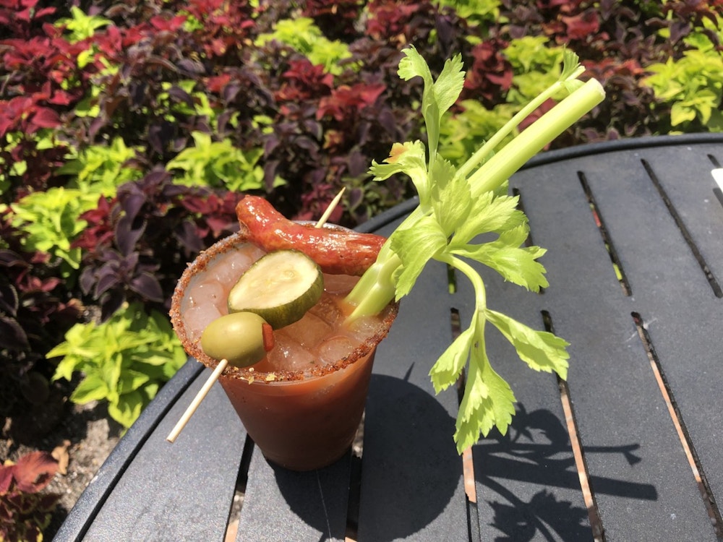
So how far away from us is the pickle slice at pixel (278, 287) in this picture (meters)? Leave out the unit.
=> 0.303
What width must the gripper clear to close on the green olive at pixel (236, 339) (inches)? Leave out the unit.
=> 0.8
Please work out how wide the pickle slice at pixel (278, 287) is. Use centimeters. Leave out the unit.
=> 4.2
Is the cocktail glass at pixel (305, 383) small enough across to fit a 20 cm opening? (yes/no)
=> yes
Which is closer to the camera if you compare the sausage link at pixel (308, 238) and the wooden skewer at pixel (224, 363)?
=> wooden skewer
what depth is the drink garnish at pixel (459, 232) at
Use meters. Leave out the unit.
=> 0.294
